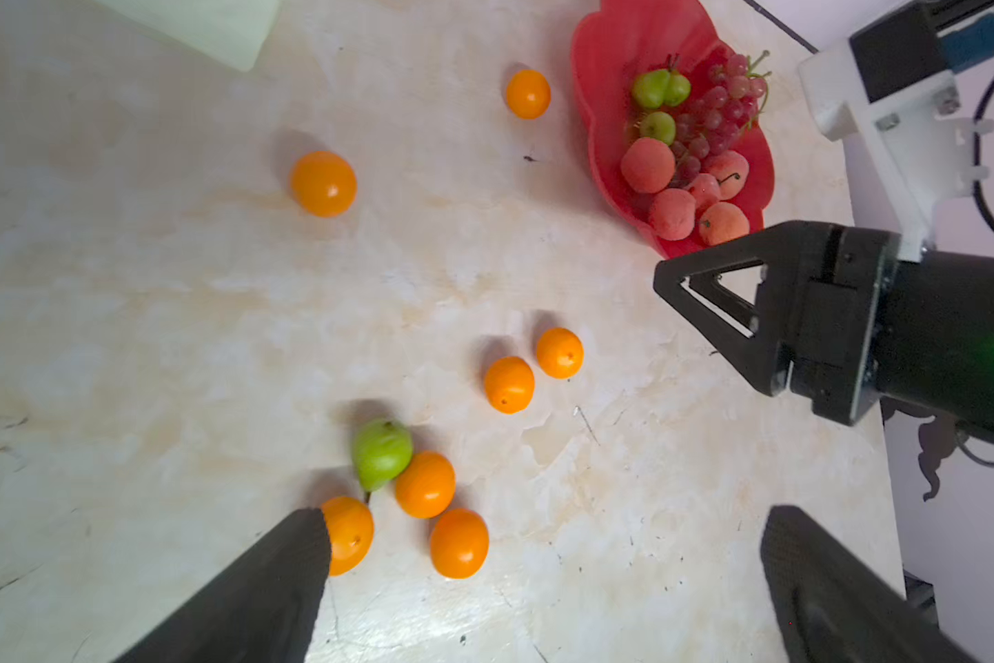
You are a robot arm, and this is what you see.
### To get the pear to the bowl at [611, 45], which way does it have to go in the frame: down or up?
up

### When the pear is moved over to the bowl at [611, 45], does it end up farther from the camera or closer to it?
farther

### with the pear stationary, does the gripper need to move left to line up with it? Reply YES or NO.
YES

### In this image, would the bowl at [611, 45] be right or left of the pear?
right

